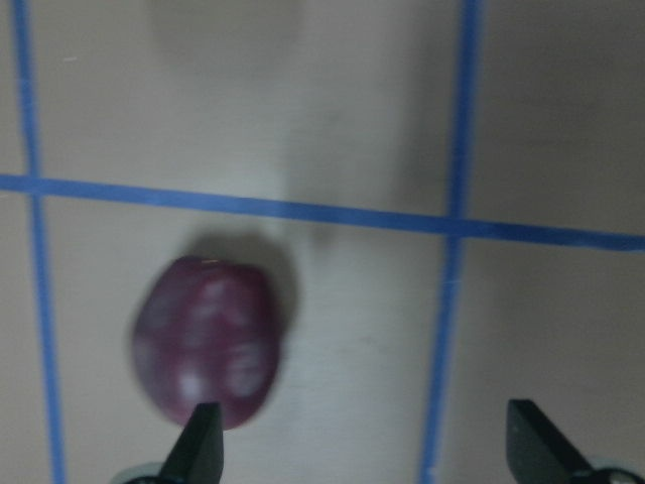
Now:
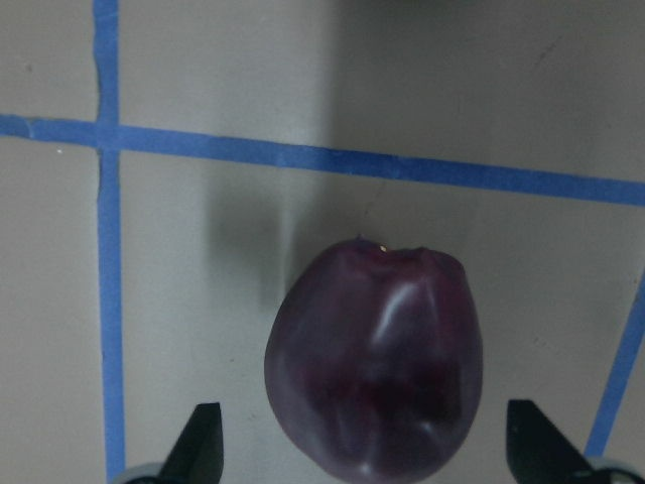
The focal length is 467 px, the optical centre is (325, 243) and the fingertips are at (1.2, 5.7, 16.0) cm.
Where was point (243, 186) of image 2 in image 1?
[131, 219]
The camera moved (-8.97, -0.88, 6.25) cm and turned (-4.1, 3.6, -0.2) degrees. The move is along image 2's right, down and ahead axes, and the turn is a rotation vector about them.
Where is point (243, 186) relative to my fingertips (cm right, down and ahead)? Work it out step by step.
Match in image 1: (131, 219)
Lens distortion: small
Corrected for the turn = (131, 219) rotated by (4.1, -3.6, 0.2) degrees = (94, 183)
Shift in x = 94 - 243 = -149 px
Pixels from centre = 94 - 325 = -231 px
Depth = (focal length * move right - pixels from centre * move ahead) / shift = (467 * (-8.97) - (-231) * 6.25) / (-149) = (-4188.99 - (-1443.75)) / (-149) = -2745.24 / (-149) = 18.4 cm
Right of the camera = (x - centre x) * depth / focal length = (243 - 325) * 18.4 / 467 = -3.2 cm
Down from the camera = (y - centre y) * depth / focal length = (186 - 243) * 18.4 / 467 = -2.2 cm
Offset = (right, down, depth) - fingertips = (-3.2, -2.2, 18.4) - (1.2, 5.7, 16.0) = (-4.4, -7.9, 2.4) cm
Would the fingertips close on that exact spot? no
